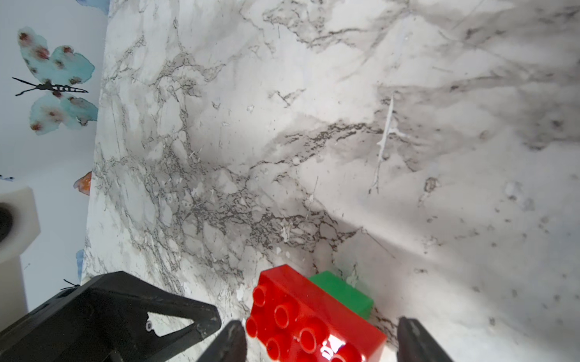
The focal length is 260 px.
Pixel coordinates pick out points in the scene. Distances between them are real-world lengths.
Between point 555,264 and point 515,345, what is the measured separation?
0.03 m

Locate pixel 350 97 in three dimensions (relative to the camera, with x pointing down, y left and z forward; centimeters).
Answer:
(-4.4, -3.5, 14.7)

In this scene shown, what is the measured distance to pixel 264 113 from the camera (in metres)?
0.20

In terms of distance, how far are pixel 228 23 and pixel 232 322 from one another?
8.83 inches

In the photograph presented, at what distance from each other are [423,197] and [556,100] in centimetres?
5.7

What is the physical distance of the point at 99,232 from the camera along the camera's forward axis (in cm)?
46.1

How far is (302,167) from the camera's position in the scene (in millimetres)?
169

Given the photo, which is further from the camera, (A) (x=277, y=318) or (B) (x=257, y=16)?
(B) (x=257, y=16)

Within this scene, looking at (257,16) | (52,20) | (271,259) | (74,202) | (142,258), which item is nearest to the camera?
(271,259)

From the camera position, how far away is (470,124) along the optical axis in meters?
0.11

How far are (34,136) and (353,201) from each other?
610mm

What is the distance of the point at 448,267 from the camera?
0.11 m

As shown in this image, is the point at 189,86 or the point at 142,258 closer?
the point at 189,86

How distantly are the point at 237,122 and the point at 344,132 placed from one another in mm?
103

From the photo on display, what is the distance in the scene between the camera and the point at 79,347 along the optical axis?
5.93 inches

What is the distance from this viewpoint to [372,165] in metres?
0.14

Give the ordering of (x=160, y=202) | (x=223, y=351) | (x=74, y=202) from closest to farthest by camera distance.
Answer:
(x=223, y=351)
(x=160, y=202)
(x=74, y=202)

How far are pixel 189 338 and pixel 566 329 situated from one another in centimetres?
18.0

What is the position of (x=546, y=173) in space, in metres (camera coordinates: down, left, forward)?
(-0.003, -0.095, 0.088)

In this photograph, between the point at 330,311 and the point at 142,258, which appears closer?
the point at 330,311

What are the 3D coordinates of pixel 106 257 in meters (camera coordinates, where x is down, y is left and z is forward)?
(0.111, 0.281, 0.431)

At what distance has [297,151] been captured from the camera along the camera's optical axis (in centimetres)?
17.3

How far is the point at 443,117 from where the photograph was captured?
0.372 ft
